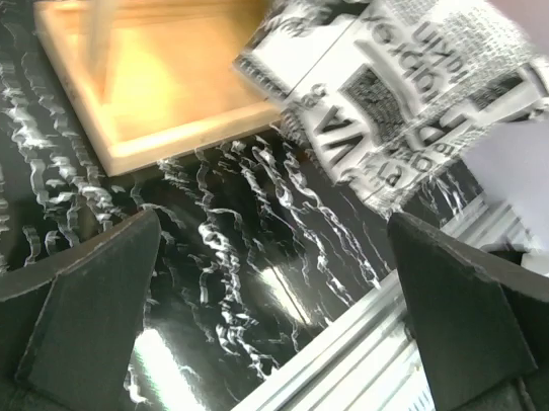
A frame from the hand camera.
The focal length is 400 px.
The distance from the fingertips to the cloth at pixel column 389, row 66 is 23.5 centimeters.
